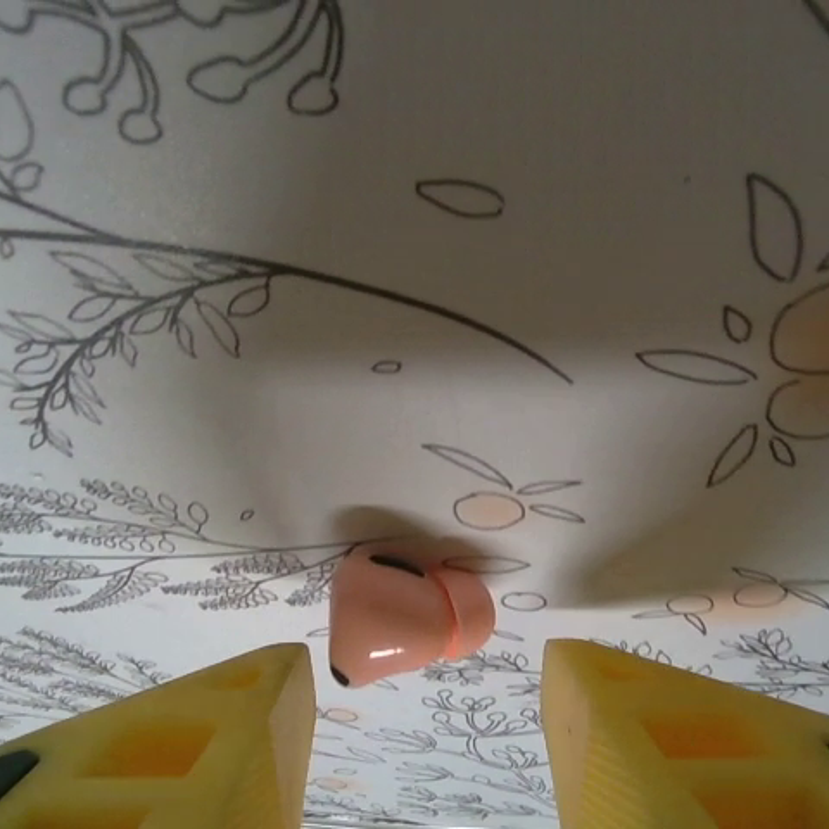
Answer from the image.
[INFO] finger alignment to the coral earbud: Left 0.003 m, then up 0.014 m.
[INFO] the coral earbud camera depth: 0.083 m.
